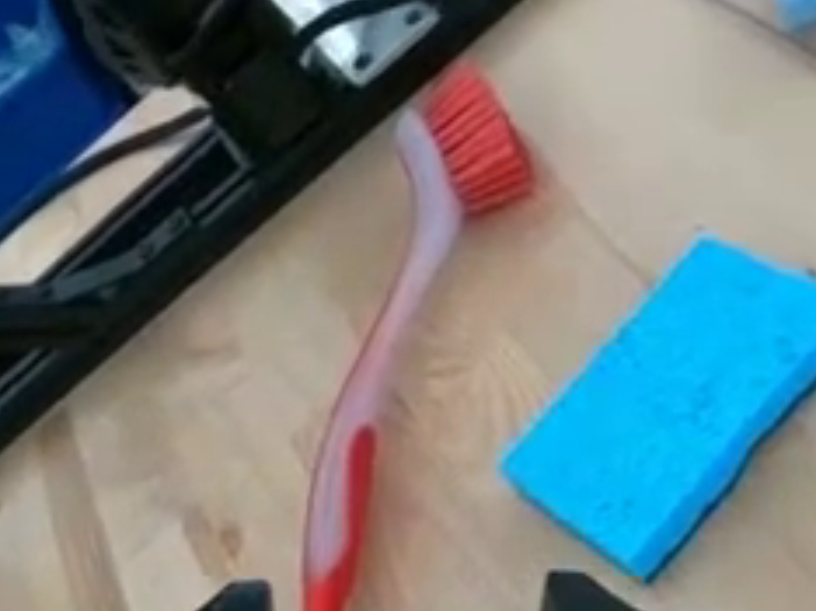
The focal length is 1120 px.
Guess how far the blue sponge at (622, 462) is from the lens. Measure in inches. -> 13.5
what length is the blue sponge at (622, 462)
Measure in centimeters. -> 10.0
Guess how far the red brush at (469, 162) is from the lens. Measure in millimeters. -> 443
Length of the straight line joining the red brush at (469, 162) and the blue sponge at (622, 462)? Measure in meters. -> 0.156
